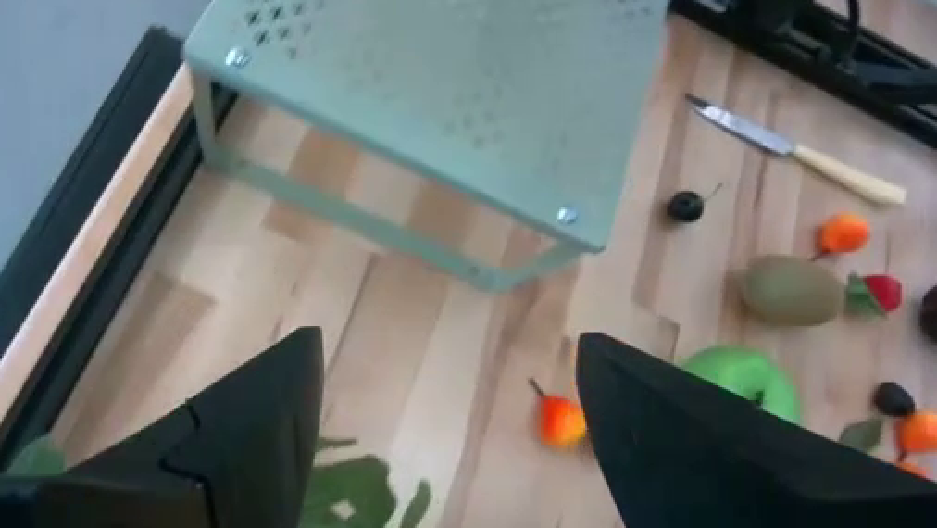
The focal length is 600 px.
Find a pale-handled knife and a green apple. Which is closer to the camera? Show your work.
Pale-handled knife: pixel (871, 188), depth ≈ 51.7 cm
Green apple: pixel (736, 367), depth ≈ 37.1 cm
Compare the depths: 37.1 < 51.7
Answer: green apple
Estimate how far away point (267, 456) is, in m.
0.07
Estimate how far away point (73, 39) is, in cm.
128.2
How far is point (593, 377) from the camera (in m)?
0.10
